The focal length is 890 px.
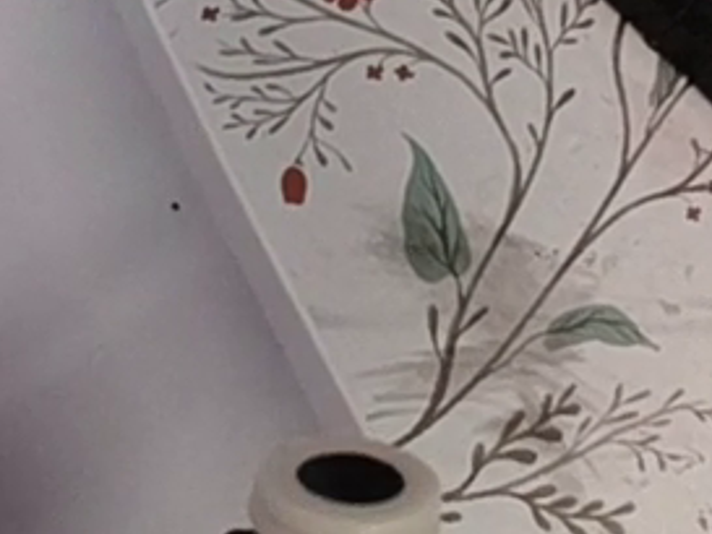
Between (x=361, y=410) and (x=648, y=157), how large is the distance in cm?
8.9

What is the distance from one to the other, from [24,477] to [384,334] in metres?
0.08

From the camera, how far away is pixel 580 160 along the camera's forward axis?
198 mm

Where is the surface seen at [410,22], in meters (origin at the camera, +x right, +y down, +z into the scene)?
(0.013, -0.056, 0.198)

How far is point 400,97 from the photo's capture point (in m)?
0.19

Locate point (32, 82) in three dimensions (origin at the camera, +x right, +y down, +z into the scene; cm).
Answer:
(-6.9, -3.8, 17.9)

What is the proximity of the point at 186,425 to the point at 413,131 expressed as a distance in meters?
0.08

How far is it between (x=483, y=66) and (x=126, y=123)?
81 millimetres

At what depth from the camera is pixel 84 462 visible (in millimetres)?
166

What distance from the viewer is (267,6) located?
7.59 inches

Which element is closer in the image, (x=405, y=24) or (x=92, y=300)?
(x=92, y=300)

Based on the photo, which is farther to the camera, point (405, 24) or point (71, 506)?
point (405, 24)

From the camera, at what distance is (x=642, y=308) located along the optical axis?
7.60 inches

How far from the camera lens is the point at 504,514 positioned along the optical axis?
0.18 metres

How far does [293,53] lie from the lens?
192mm

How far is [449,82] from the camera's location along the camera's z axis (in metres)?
0.20

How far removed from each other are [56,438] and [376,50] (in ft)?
0.35

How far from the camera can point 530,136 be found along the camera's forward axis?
0.645 feet

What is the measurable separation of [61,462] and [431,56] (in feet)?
0.39

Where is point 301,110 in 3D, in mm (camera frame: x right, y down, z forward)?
(-12, -34, 189)
